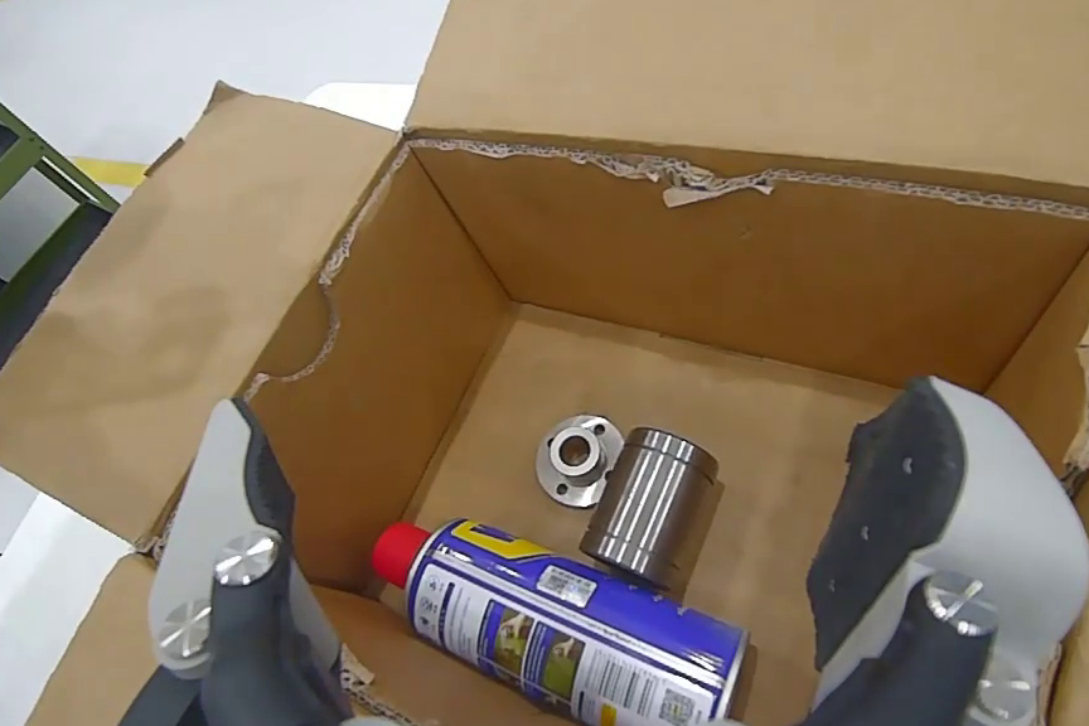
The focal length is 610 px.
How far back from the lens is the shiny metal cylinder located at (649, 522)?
It's about 0.291m away.
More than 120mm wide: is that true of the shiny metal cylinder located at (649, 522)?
no
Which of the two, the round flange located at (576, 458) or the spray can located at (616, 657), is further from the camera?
The round flange is further.
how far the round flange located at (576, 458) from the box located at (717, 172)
Roughly 0.186m in a straight line.
